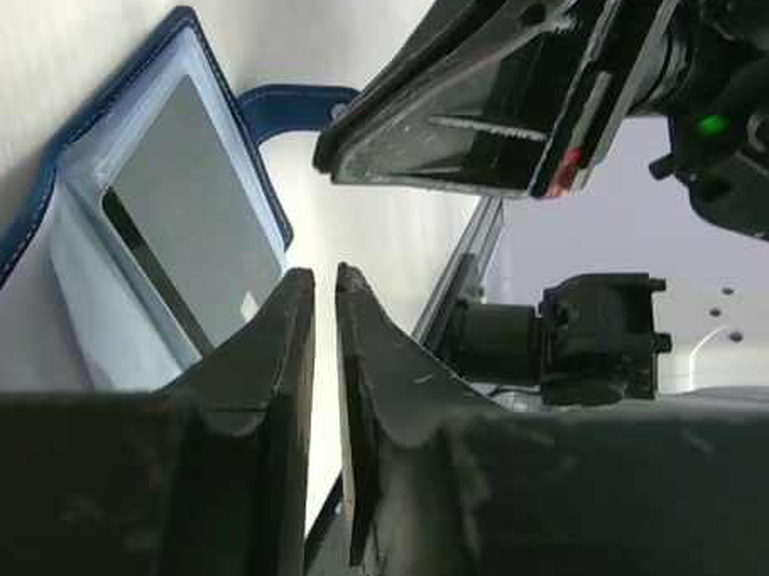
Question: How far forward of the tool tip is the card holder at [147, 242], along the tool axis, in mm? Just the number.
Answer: 22

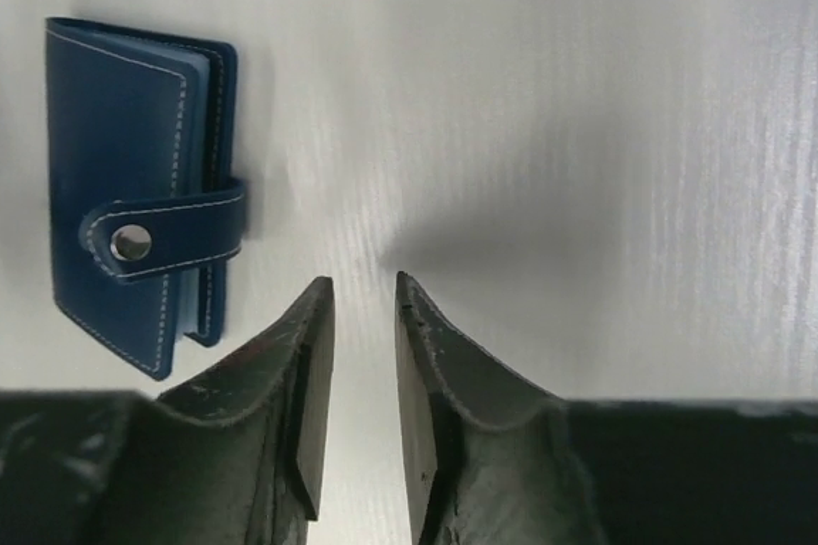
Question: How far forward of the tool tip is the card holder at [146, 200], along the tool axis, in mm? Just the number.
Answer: 20

